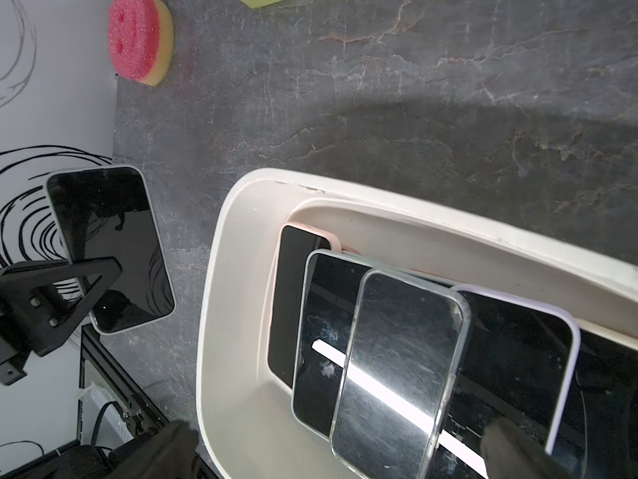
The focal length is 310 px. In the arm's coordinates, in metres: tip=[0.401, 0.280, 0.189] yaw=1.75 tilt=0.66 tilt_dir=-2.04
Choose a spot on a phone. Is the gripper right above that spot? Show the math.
Phone: at (99, 197)
Where the gripper would land: (443, 330)
Error right in the picture ≈ -0.296 m
Error up in the picture ≈ 0.082 m
Picture right, in the arm's axes = (cos(yaw), sin(yaw)) = (cos(1.75), sin(1.75)) = (-0.178, 0.984)
Picture up, in the arm's axes = (-sin(yaw), cos(yaw)) = (-0.984, -0.178)
Move = error right × picture right + error up × picture up = -0.296 × (-0.178, 0.984) + 0.082 × (-0.984, -0.178) = (-0.028, -0.306) m
New position = tip + move = (0.401, 0.280) + (-0.028, -0.306) = (0.373, -0.026) m
Length of the move = √((-0.028)² + (-0.306)²) = 0.307 m
Lined up (within 0.02 m)? 0.307 ≥ 0.02, so no
